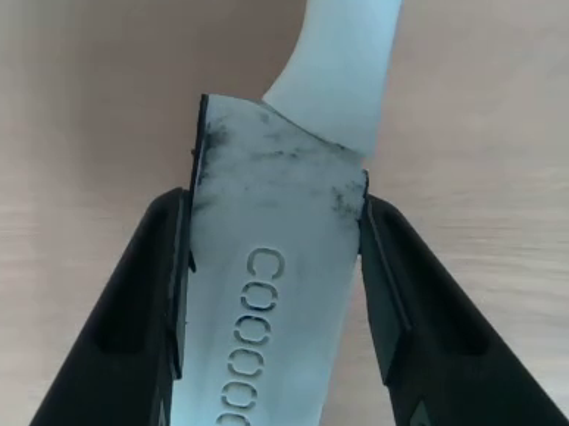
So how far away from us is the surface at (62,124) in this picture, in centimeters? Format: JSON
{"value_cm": 16.5}
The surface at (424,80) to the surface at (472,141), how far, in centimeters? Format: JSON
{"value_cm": 2.7}
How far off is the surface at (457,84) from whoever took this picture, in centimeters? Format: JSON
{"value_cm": 17.1}
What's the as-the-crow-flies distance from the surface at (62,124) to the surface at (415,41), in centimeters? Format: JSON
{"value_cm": 12.7}
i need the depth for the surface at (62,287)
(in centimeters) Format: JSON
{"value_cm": 16.4}
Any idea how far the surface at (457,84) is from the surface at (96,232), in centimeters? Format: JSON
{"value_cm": 13.6}
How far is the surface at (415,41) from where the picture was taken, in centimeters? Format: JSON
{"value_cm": 17.1}
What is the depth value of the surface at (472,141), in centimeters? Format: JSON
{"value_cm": 17.1}
